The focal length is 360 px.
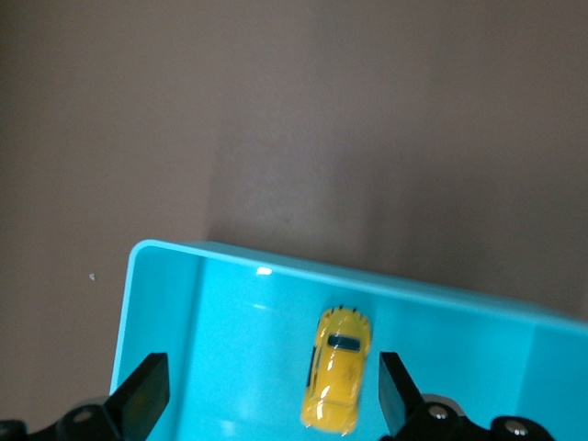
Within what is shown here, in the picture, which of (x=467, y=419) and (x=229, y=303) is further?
(x=229, y=303)

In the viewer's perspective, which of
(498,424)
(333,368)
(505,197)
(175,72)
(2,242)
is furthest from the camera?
(2,242)

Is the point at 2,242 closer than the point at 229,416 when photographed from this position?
No

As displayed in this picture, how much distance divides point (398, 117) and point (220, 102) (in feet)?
0.489

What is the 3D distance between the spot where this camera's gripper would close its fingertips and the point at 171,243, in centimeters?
10.2

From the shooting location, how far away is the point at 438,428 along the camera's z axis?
3.80 inches

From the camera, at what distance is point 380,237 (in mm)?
293

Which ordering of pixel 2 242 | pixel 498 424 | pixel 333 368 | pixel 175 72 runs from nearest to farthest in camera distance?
1. pixel 498 424
2. pixel 333 368
3. pixel 175 72
4. pixel 2 242

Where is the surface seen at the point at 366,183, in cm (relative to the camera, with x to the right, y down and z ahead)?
(5.7, -3.4, 29.3)

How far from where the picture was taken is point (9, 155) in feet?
1.063

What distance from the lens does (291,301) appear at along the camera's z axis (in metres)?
0.298

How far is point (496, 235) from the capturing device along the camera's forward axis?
0.930 ft

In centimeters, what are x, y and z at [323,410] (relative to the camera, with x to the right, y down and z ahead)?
(2.0, 13.6, 25.9)

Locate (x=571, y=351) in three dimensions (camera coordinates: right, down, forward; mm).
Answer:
(194, 90, 251)

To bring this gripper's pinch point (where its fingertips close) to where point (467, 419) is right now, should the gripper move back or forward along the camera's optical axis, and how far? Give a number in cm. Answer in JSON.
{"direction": "back", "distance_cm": 6.1}

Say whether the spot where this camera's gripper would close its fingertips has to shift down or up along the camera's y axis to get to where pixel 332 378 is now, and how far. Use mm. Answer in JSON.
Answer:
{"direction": "down", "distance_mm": 49}

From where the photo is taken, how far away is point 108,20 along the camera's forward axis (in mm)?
309

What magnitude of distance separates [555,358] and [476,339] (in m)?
0.053

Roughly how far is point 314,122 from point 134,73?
0.539 feet

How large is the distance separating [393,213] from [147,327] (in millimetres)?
202

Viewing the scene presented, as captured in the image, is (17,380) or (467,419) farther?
(17,380)

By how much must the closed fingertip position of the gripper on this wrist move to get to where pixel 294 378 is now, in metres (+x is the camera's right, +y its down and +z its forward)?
(0.008, 0.069, 0.137)

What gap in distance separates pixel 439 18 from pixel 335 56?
3.40 inches

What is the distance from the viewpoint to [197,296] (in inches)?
11.78

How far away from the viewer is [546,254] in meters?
0.280

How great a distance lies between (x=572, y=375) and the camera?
0.246 m

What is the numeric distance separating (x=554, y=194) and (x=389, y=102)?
0.489 feet
